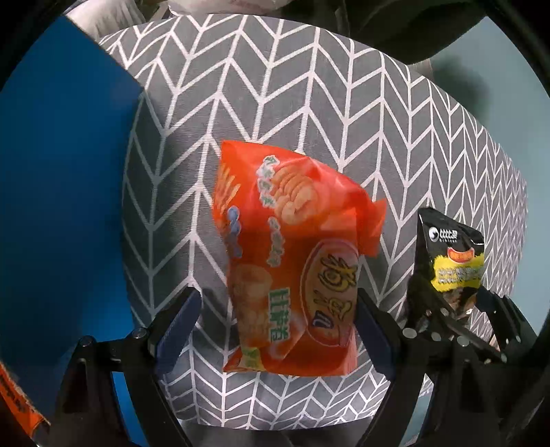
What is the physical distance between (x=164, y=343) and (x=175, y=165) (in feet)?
0.290

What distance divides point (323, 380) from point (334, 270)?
0.115m

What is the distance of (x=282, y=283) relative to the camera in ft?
0.337

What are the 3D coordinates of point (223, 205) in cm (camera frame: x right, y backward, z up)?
(-2.5, -10.4, 1.3)

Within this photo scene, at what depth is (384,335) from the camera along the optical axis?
66mm

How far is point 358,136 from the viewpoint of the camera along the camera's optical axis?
4.35 inches

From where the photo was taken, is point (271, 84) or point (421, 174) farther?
point (421, 174)

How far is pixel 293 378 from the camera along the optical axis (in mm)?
137

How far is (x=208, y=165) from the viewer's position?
0.346 feet

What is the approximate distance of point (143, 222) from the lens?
10.6cm

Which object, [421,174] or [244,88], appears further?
[421,174]

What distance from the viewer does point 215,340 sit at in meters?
0.124

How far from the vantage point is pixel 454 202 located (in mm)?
127

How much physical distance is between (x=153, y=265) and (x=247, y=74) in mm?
125

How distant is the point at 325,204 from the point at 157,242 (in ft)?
0.311

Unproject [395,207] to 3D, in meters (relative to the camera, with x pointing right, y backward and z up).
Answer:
(0.080, -0.122, 0.016)

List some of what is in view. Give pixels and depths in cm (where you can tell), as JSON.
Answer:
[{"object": "grey chevron tablecloth", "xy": [309, 102], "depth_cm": 10.4}, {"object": "orange snack bag", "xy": [292, 261], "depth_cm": 10.2}, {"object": "black bag", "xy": [450, 261], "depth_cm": 12.1}, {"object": "blue box", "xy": [62, 192]}]
